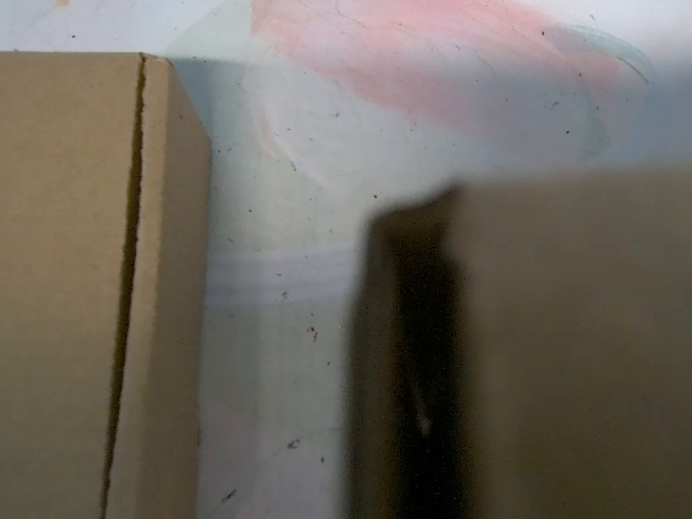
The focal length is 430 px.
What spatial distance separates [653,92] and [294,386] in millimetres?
198

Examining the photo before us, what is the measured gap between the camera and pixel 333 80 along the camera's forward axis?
18.9cm

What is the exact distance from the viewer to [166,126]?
0.135 meters

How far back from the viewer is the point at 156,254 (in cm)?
12.3

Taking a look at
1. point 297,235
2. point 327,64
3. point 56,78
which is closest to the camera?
point 56,78

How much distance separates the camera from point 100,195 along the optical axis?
12.8 centimetres

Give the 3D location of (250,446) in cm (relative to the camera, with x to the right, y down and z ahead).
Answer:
(-2.9, 5.6, 14.5)

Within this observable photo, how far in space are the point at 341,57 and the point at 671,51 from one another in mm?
160

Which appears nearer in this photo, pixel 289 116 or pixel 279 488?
pixel 279 488

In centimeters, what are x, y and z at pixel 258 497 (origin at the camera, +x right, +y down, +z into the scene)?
(-2.5, 6.9, 14.0)

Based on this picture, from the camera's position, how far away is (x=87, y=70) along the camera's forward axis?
5.50 inches

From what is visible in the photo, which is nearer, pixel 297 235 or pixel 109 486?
pixel 109 486

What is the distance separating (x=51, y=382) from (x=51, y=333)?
0.035ft

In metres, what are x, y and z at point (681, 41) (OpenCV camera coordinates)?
(0.165, -0.101, 0.190)

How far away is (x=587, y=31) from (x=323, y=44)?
0.125 metres

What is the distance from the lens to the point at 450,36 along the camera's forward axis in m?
0.195

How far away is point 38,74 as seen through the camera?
140mm

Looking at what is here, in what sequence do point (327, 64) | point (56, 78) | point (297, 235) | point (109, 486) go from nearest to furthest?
1. point (109, 486)
2. point (56, 78)
3. point (297, 235)
4. point (327, 64)

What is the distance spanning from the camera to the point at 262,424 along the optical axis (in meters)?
0.147

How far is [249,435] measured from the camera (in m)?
0.146

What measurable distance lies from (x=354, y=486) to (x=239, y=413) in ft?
0.141

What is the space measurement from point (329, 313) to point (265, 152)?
0.214 ft
